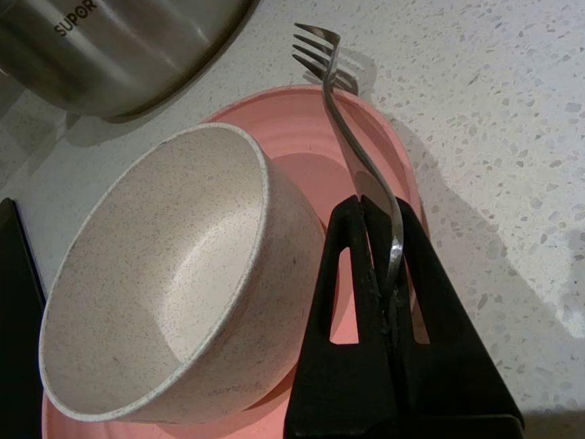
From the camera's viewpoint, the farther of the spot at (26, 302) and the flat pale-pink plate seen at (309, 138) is the spot at (26, 302).
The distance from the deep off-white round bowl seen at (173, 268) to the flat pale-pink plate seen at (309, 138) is 9.1 centimetres.
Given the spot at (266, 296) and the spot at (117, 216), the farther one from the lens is the spot at (117, 216).
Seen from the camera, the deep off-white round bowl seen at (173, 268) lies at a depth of 22.0 centimetres.
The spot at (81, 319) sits 19.0 centimetres from the camera.
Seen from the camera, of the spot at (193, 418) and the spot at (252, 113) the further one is the spot at (252, 113).
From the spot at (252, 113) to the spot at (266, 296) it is 12.6 centimetres.
